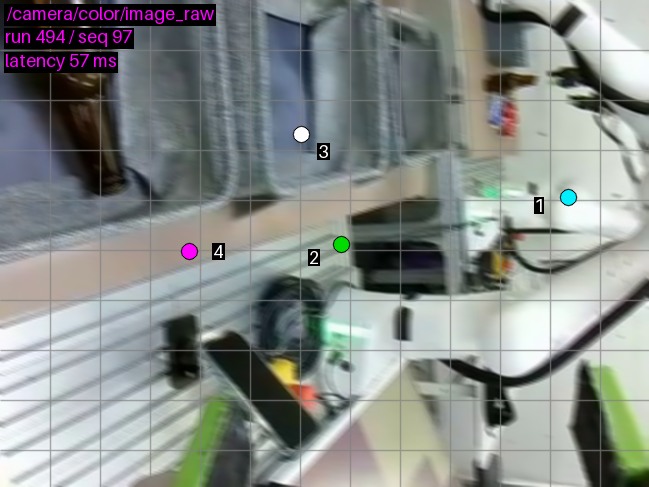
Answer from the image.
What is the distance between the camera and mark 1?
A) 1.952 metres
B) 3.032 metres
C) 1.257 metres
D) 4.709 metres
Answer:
A)
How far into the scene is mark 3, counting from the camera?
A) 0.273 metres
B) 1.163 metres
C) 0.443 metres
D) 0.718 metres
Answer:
D)
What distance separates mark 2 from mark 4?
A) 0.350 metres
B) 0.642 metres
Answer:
B)
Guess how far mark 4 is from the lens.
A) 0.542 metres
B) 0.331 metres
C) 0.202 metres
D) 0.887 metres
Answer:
A)
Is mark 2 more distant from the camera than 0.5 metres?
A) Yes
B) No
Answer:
A)
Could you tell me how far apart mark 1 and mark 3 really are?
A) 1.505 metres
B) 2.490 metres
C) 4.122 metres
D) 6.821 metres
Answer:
A)
